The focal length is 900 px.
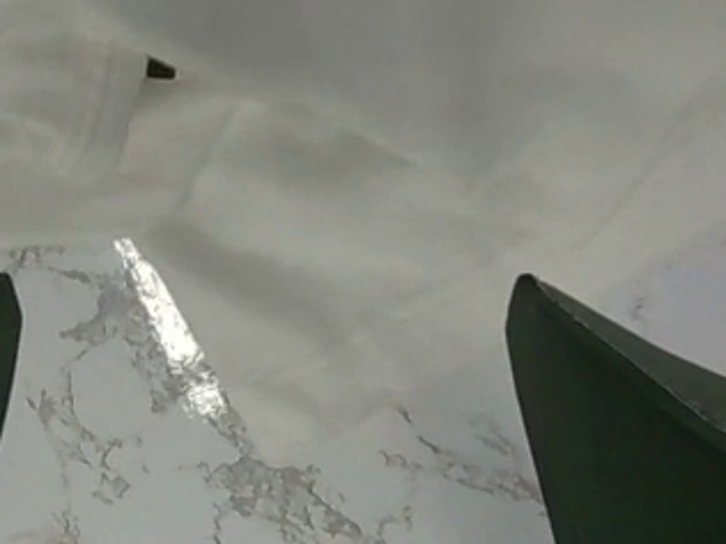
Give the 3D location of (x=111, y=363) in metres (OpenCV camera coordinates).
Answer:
(-0.074, 0.027, 0.261)

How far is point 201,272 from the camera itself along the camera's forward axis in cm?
24.9

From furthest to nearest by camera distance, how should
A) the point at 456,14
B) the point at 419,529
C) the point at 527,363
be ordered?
the point at 419,529
the point at 456,14
the point at 527,363

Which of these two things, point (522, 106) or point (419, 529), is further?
point (419, 529)

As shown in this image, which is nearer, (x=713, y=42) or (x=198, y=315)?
(x=713, y=42)

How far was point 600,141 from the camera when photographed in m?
0.234

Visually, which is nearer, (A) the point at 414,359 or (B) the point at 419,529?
(A) the point at 414,359

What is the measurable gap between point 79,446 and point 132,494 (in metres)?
0.022

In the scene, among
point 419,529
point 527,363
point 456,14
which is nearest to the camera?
point 527,363

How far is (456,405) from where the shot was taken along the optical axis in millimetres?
264

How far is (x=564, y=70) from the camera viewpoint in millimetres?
227

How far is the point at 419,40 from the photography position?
22.4 cm

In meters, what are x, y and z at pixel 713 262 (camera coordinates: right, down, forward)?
(0.092, -0.003, 0.247)

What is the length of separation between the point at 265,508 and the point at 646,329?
0.403 ft

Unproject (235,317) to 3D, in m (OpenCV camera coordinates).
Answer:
(-0.036, 0.013, 0.254)

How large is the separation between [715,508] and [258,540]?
0.708 feet

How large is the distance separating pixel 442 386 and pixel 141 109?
11.4 cm

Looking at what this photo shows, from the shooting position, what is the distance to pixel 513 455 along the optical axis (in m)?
0.270

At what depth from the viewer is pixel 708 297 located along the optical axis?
0.251 m

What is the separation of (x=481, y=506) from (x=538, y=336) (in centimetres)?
15.1

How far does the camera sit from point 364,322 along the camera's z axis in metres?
0.254

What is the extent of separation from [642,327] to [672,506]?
0.164 meters

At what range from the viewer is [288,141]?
0.235 meters
